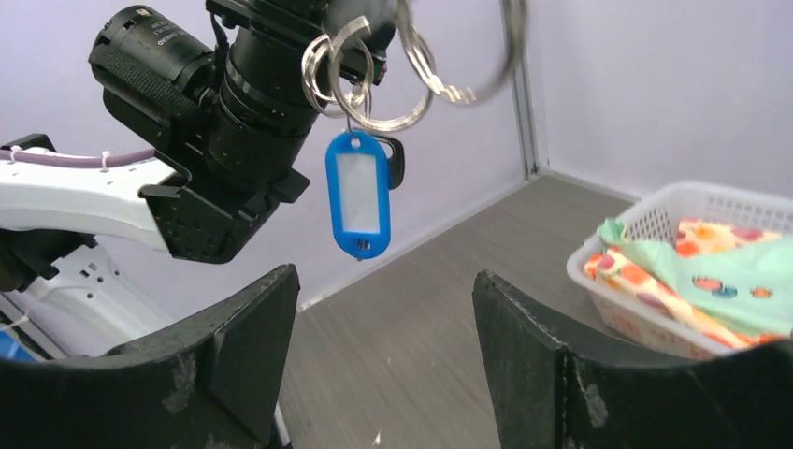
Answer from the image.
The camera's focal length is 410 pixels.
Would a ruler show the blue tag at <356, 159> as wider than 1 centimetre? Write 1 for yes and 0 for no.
1
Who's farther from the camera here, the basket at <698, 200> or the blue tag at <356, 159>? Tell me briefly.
The basket, by depth.
